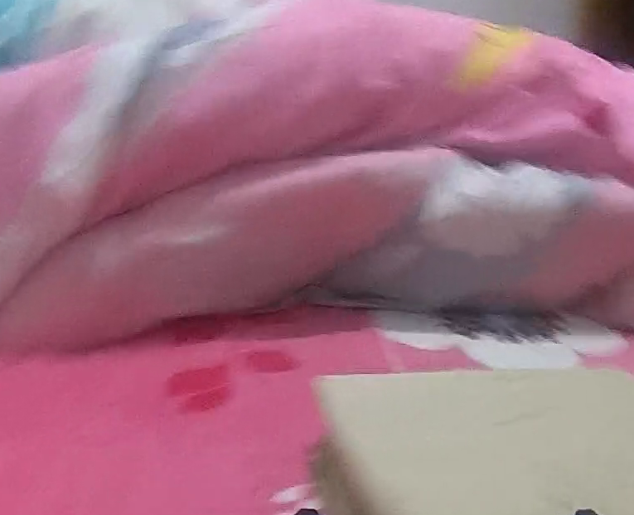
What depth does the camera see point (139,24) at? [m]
Approximately 0.633 meters.
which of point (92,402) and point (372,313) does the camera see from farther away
Point (372,313), it's more distant.
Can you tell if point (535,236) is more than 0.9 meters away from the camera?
no
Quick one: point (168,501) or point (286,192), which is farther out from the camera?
Point (286,192) is further.
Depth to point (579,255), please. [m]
Estimated at 0.535 meters.
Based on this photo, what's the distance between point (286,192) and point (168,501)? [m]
Best guess: 0.279 meters.
